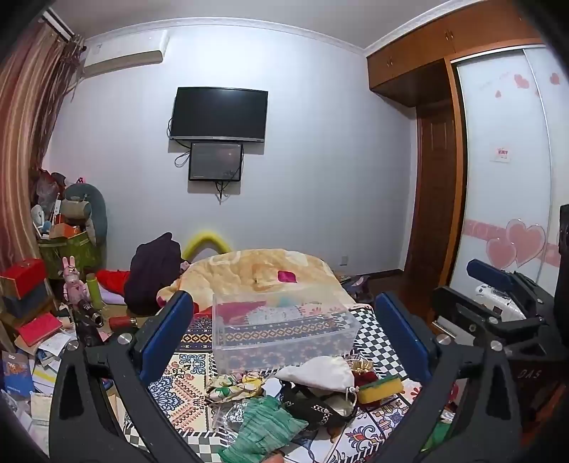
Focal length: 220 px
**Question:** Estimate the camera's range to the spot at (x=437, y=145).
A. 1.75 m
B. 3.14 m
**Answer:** A. 1.75 m

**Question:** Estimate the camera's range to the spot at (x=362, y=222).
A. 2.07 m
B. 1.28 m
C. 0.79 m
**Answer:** A. 2.07 m

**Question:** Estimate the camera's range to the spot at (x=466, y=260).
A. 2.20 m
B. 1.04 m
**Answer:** B. 1.04 m

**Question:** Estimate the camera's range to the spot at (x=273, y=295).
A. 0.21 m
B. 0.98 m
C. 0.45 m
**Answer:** C. 0.45 m

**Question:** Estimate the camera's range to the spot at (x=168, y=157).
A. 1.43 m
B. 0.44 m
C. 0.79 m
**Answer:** A. 1.43 m

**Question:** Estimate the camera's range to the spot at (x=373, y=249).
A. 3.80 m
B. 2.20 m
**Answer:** B. 2.20 m

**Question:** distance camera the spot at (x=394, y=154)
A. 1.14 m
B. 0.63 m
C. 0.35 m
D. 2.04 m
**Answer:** D. 2.04 m

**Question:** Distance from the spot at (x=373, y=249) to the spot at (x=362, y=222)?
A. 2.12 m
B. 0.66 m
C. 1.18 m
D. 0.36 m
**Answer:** D. 0.36 m

